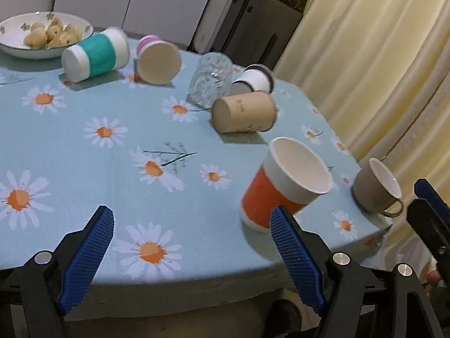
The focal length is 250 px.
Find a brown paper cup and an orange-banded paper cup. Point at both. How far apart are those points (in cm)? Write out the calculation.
Brown paper cup: pixel (246, 112), depth ≈ 34.7 cm
Orange-banded paper cup: pixel (299, 165), depth ≈ 24.7 cm
Gap in the image plane ≈ 7.9 cm
Depth gap = 34.7 - 24.7 = 10.0 cm
Total distance = sqrt(gap in the image plane^2 + depth gap^2) = sqrt(7.9^2 + 10.0^2) = 12.7 cm
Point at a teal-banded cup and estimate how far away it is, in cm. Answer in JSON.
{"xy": [103, 52], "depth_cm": 32.3}
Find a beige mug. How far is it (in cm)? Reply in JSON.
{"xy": [376, 189], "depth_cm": 33.5}
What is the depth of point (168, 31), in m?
1.575
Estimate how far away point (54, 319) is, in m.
0.046
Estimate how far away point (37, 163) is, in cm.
21.5
